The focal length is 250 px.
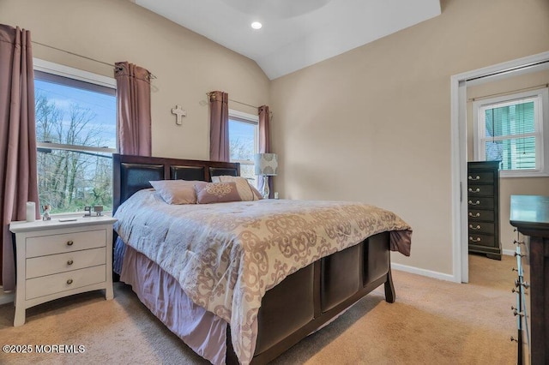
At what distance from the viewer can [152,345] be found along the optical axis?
163 cm

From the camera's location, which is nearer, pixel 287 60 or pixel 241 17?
pixel 241 17

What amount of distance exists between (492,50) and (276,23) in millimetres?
2497

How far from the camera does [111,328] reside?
71.8 inches

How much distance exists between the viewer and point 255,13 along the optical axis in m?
2.90

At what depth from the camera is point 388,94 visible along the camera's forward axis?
10.5 ft

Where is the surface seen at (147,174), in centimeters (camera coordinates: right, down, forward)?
(-147, -9, 294)

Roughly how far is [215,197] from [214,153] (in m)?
1.28

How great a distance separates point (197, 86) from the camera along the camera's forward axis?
11.9 ft

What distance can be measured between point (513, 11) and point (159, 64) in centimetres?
385

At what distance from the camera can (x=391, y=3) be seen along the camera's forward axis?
2936 millimetres

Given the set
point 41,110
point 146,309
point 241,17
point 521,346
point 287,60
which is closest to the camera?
point 521,346

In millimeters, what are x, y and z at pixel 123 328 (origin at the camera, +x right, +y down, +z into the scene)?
(-1086, 1055, 1822)

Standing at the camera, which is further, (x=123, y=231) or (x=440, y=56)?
(x=440, y=56)

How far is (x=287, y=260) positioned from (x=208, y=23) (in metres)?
3.47

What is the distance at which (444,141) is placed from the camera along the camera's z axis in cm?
280

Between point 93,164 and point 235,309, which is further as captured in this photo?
point 93,164

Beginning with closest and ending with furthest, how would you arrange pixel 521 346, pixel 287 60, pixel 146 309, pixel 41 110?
pixel 521 346, pixel 146 309, pixel 41 110, pixel 287 60

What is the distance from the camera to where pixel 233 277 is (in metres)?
1.15

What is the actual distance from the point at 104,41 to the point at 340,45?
2.96m

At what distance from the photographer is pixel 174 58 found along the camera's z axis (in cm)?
339

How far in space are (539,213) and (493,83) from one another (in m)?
4.31

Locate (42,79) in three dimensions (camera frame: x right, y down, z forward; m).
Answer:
(-2.27, -1.01, 2.47)
